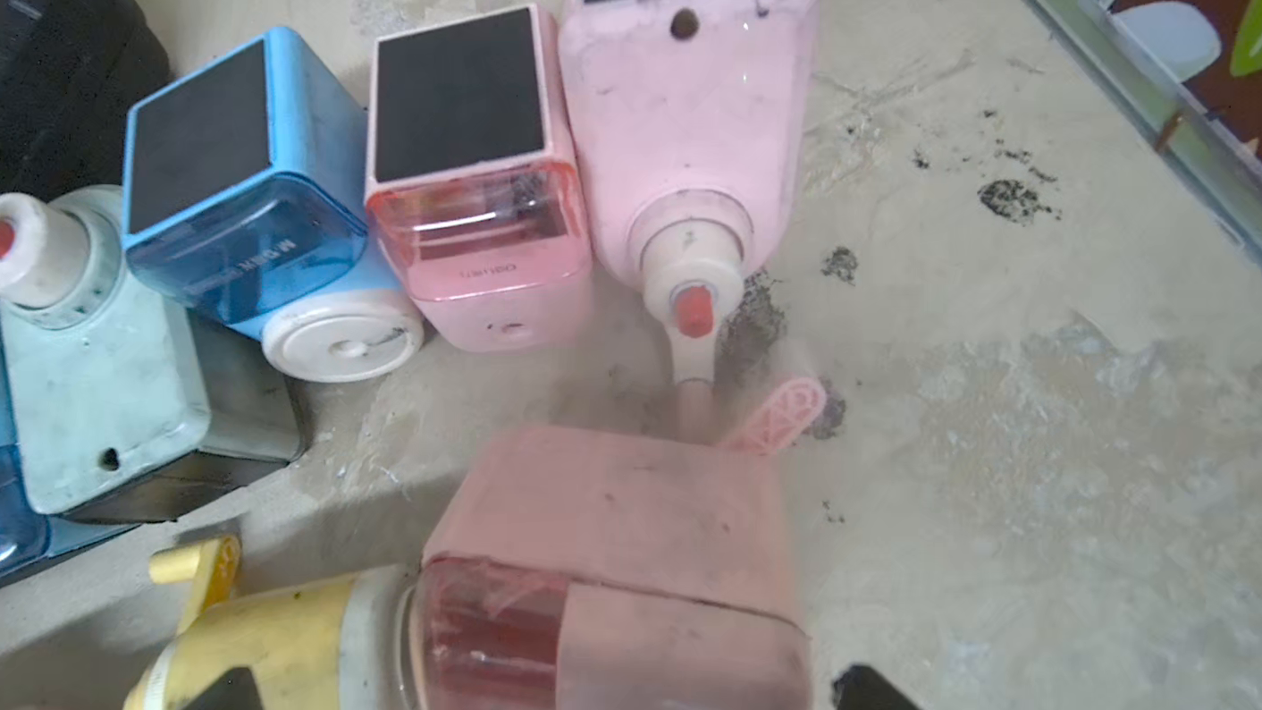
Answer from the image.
Q: Let's figure out how wide the pink pencil sharpener located at (x=473, y=197) is.
A: ~52 millimeters
